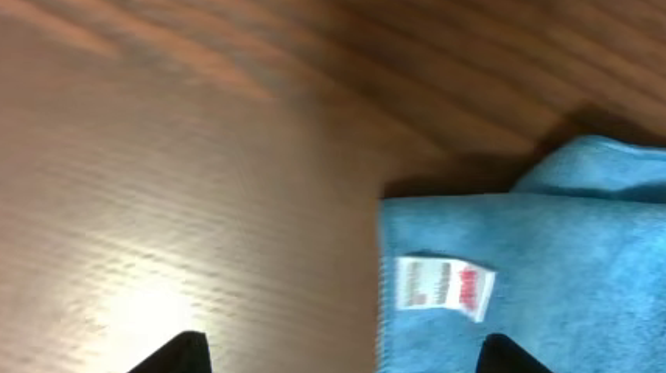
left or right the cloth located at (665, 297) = right
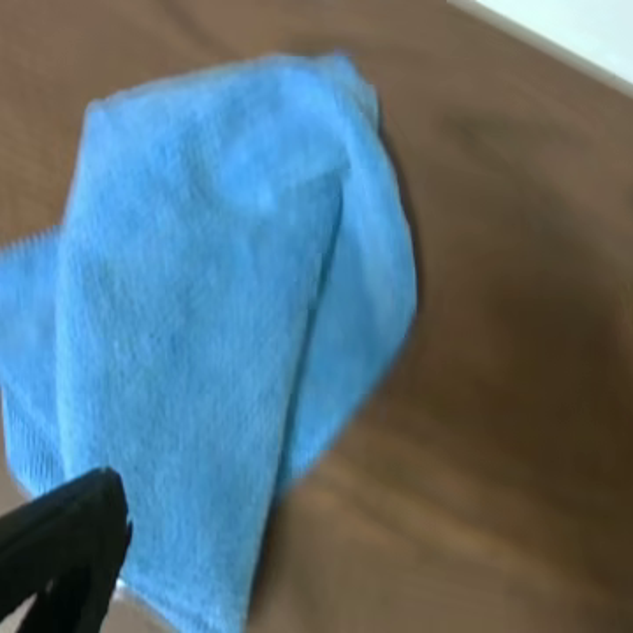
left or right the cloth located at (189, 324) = left
